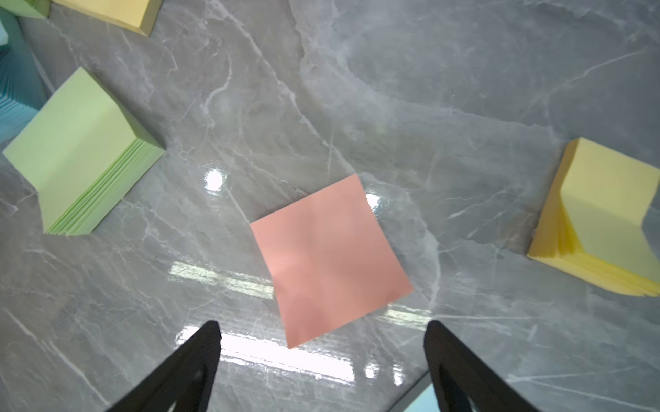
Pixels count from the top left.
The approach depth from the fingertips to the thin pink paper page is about 5.3 cm.
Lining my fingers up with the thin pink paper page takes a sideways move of 0.9 cm right.
